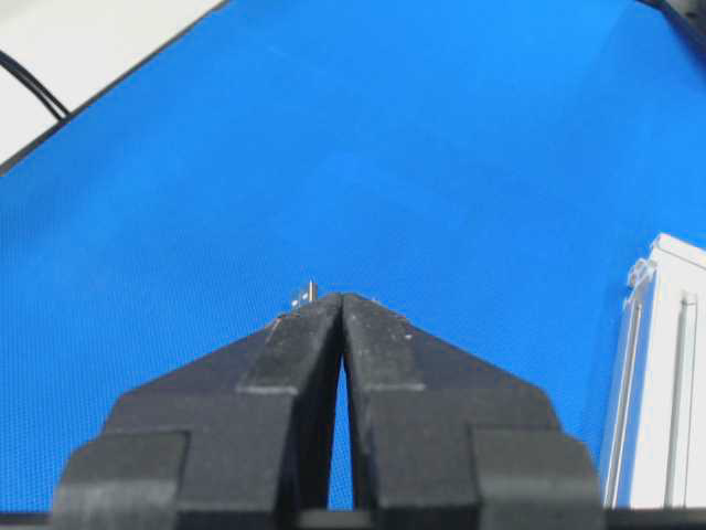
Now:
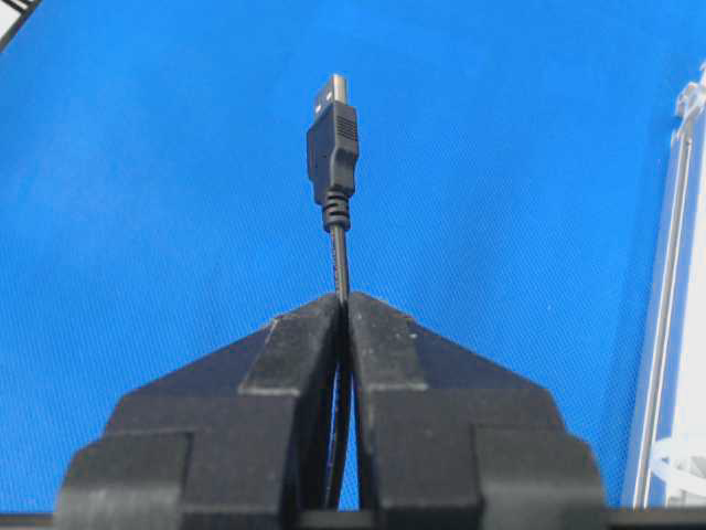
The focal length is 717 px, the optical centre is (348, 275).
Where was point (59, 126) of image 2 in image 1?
[76, 218]
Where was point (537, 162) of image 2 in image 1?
[506, 308]
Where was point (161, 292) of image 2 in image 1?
[150, 375]
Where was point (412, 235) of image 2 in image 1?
hidden
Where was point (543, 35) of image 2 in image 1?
[515, 205]
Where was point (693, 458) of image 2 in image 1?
out of view
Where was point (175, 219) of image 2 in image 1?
[172, 312]
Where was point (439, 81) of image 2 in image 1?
[423, 229]
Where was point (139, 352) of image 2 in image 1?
hidden
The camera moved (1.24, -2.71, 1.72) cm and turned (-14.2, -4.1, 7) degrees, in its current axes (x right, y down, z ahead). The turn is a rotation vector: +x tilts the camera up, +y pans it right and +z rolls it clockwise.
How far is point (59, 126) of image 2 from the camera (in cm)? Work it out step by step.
Same point in image 1: (76, 218)
Lens distortion: small
Corrected for the turn = (76, 218) rotated by (14.2, 4.1, -7) degrees = (106, 68)
Shift in y = 68 − 126 = -58 px
Pixels from centre = 68 − 275 = -207 px
Depth = (focal length × move down − pixels from centre × move ahead) / shift = (717 × (-2.71) − (-207) × 1.72) / (-58) = (-1943.07 − (-356.04)) / (-58) = -1587.03 / (-58) = 27.4 cm
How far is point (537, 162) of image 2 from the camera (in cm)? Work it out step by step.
Same point in image 1: (506, 308)
Lens distortion: small
Corrected for the turn = (506, 308) rotated by (14.2, 4.1, -7) degrees = (557, 104)
Shift in y = 104 − 162 = -58 px
Pixels from centre = 104 − 275 = -171 px
Depth = (focal length × move down − pixels from centre × move ahead) / shift = (717 × (-2.71) − (-171) × 1.72) / (-58) = (-1943.07 − (-294.12)) / (-58) = -1648.95 / (-58) = 28.4 cm
